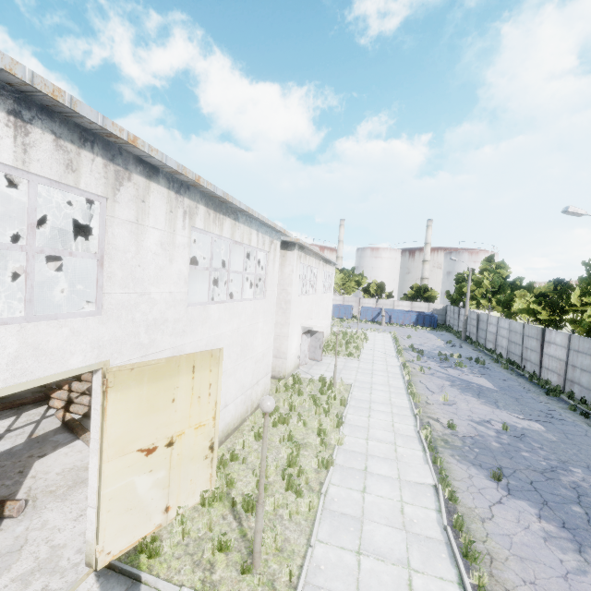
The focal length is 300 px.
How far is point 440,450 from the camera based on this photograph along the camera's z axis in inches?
427

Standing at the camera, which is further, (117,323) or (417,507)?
(417,507)

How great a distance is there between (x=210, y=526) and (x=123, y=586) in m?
1.76

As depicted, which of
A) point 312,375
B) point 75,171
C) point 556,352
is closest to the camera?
point 75,171

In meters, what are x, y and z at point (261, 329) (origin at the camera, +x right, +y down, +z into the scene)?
(-1.47, 1.47, 12.85)

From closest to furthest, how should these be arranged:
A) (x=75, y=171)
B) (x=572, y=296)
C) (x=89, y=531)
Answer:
(x=75, y=171) → (x=89, y=531) → (x=572, y=296)

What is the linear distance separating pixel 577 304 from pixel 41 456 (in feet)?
121

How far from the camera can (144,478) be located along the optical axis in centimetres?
612

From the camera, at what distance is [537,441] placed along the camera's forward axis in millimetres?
12039

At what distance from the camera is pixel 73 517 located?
668 centimetres

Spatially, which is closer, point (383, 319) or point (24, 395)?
point (24, 395)

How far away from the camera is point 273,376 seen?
1730cm

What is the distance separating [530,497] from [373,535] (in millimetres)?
5355

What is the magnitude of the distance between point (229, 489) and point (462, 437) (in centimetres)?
941

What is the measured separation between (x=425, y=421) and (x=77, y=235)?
20987 millimetres

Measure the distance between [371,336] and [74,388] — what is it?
29.3 metres

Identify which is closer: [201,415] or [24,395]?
[201,415]

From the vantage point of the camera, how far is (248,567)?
5773 mm

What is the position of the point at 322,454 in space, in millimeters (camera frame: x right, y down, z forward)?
(923, 5399, 10016)

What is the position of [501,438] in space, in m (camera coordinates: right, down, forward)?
(8.47, 5.85, 12.12)

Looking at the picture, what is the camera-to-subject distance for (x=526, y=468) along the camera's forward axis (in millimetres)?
10078

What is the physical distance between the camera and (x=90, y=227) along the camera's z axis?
17.1 metres

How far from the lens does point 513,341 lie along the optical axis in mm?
26031
